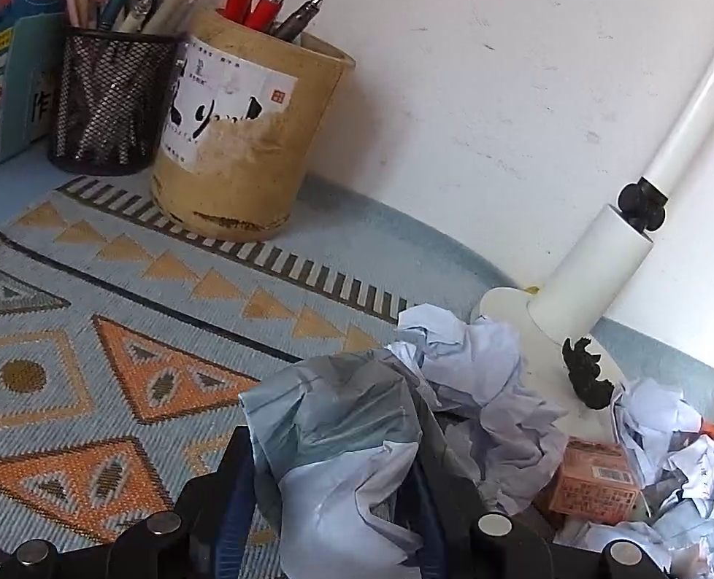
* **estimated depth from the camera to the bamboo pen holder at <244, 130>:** 8.3 inches.
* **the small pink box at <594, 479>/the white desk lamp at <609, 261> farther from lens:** The white desk lamp.
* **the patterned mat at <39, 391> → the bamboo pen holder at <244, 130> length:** 6.0 inches.
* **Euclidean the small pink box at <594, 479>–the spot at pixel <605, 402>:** 4.0 inches.
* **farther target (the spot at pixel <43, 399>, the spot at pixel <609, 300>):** The spot at pixel <609, 300>.
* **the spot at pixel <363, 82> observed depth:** 11.4 inches.
